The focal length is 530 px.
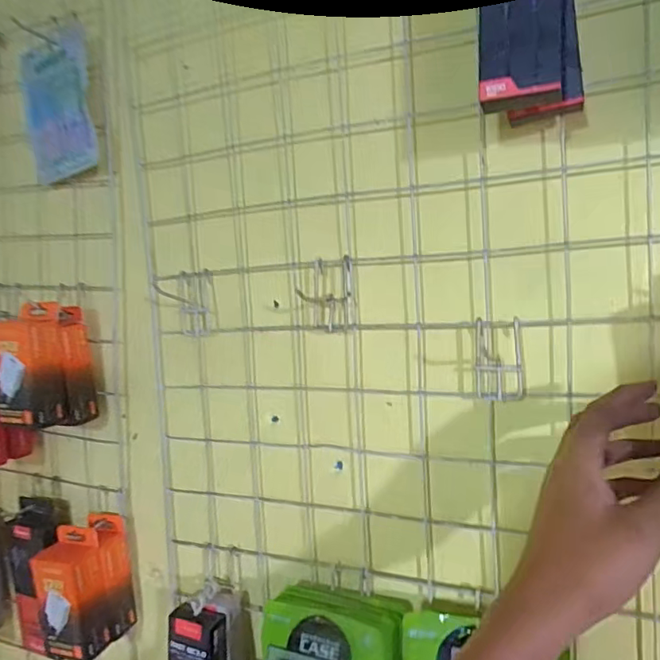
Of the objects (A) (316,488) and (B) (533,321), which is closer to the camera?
(B) (533,321)

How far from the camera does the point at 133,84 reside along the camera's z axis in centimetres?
54.6

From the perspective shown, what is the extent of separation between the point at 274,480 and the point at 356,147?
32.7 centimetres

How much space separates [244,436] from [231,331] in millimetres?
105

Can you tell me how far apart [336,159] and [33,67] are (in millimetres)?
371

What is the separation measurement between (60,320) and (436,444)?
40.4cm

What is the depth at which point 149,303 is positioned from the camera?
1.864 feet

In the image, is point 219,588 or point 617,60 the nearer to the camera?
point 617,60

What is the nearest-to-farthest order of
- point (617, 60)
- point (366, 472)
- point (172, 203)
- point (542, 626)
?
point (542, 626) → point (617, 60) → point (366, 472) → point (172, 203)

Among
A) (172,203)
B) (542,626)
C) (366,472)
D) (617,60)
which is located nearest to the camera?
(542,626)

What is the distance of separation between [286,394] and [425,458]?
0.146 metres

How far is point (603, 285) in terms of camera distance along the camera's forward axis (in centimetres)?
40.9

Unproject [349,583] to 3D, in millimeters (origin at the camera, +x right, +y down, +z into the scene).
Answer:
(18, 236, 495)

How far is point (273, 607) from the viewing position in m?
0.475

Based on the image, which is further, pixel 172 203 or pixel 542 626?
pixel 172 203

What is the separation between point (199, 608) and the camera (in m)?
0.508

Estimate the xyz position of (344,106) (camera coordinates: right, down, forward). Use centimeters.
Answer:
(1.3, -20.0, 47.3)

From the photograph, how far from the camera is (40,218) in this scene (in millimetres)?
607

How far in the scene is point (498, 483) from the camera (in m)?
0.444

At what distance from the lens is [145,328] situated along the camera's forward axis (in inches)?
22.64

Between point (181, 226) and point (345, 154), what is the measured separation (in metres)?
0.187

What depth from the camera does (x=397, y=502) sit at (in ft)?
1.562

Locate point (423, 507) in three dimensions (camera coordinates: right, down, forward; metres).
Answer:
(0.082, 0.156, 0.466)
